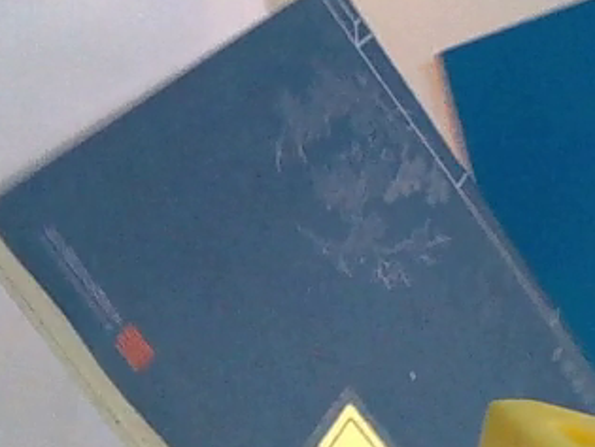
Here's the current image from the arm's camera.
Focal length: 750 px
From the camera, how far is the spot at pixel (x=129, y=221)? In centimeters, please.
14.2 centimeters.
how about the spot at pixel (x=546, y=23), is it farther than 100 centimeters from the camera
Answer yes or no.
No.
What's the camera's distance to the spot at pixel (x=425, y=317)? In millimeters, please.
188 millimeters.
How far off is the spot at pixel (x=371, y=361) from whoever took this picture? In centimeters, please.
17.3 centimeters.
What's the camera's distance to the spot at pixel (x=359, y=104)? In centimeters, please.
19.6 centimeters.
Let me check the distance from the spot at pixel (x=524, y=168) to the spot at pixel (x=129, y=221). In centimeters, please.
56.9 centimeters.
